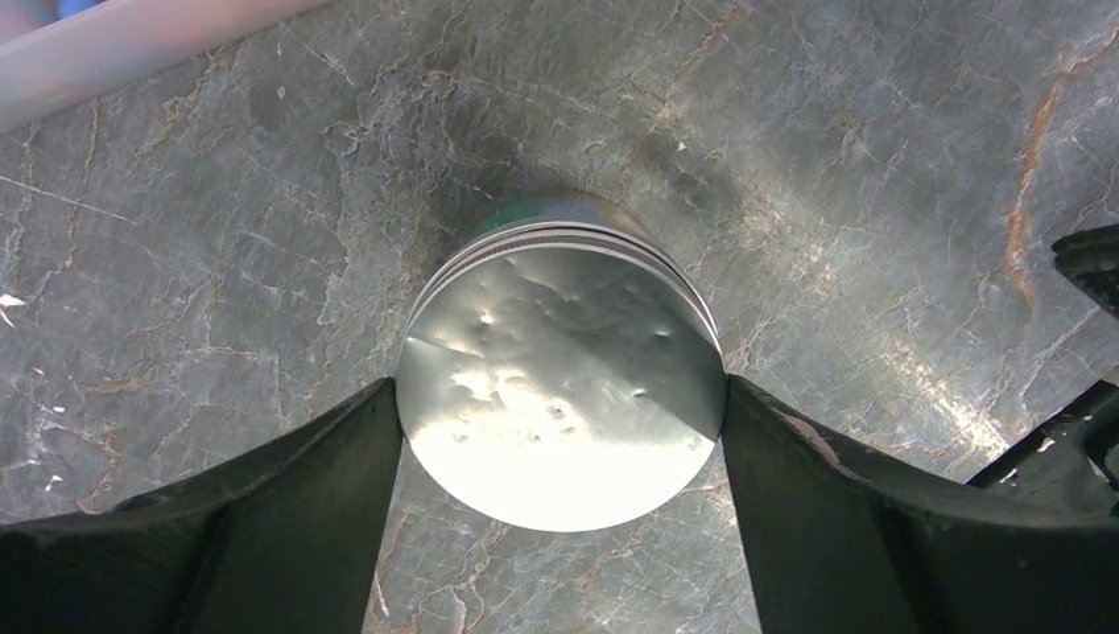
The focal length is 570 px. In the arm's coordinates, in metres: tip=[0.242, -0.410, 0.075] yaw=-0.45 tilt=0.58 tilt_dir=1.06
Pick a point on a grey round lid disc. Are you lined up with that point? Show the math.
Grey round lid disc: at (561, 379)
Where the gripper would land: (561, 390)
Offset right in the image ≈ 0.000 m
Offset up in the image ≈ 0.008 m
Image right, in the arm's axes = (cos(yaw), sin(yaw)) = (cos(-0.45), sin(-0.45)) = (0.900, -0.435)
Image up, in the arm's axes = (-sin(yaw), cos(yaw)) = (0.435, 0.900)
Move = offset right × image right + offset up × image up = 0.000 × (0.900, -0.435) + 0.008 × (0.435, 0.900) = (0.003, 0.007) m
Target = tip + move = (0.242, -0.410) + (0.003, 0.007) = (0.245, -0.403) m
Length of the move = √(0.003² + 0.007²) = 0.008 m
Lined up (within 0.02 m)? 0.008 < 0.02, so yes
